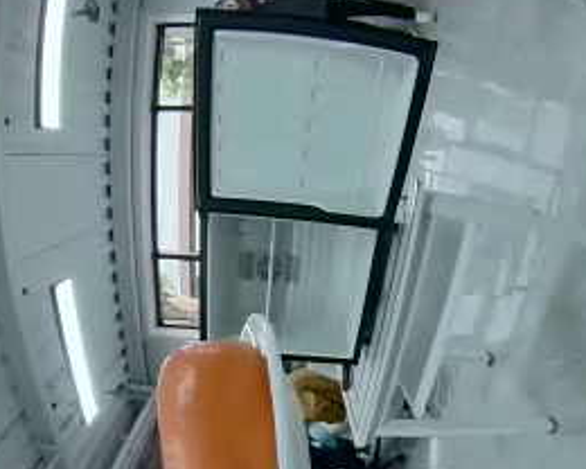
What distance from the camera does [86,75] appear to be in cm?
293.2

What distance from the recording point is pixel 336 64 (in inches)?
26.13

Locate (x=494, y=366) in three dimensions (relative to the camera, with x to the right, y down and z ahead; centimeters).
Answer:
(96.5, 57.8, 137.8)

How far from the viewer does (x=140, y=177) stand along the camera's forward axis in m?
3.76

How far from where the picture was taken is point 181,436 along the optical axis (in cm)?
10.1

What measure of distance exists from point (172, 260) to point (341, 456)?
3.01m

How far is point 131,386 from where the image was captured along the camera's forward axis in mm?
3889

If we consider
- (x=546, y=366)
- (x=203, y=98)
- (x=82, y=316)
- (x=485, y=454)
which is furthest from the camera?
(x=82, y=316)

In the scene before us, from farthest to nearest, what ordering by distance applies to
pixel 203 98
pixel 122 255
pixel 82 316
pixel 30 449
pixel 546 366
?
pixel 122 255 > pixel 82 316 > pixel 30 449 > pixel 546 366 > pixel 203 98

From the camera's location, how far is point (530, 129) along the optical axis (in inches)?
55.44

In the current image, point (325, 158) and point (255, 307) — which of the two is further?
point (255, 307)

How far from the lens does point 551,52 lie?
4.190 feet

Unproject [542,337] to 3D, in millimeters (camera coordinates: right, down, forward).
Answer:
(1003, 357, 1135)

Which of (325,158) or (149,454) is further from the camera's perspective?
(149,454)

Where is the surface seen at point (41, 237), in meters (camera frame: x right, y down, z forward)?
(-1.969, -0.071, 2.382)

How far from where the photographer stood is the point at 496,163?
65.29 inches

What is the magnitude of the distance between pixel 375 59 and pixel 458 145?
1.67 m

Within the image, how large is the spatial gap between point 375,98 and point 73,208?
119.68 inches

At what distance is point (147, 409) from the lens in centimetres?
358.1

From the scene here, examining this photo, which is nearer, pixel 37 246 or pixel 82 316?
pixel 37 246

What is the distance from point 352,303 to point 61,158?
284.2 cm

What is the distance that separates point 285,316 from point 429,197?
58.9 cm

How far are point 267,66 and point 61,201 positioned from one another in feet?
9.09
